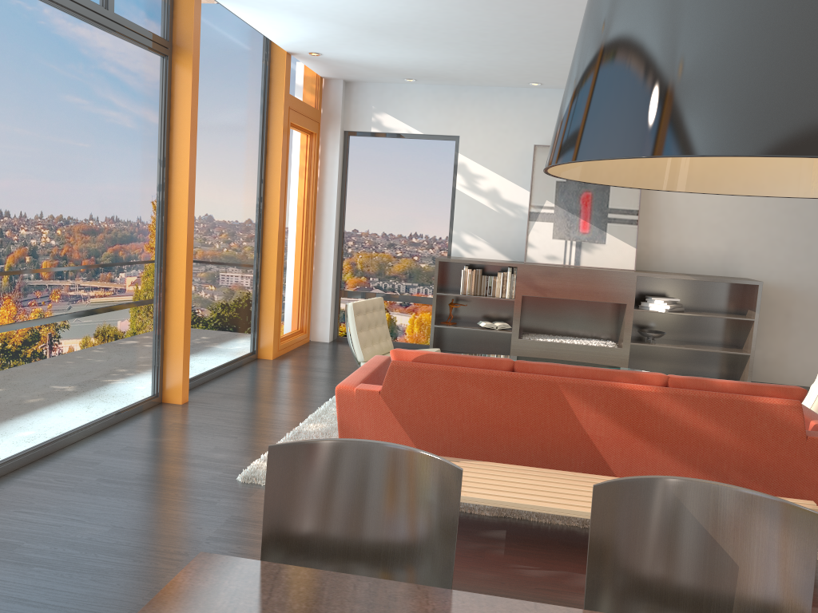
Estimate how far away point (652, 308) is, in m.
7.618
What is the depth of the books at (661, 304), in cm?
763.3
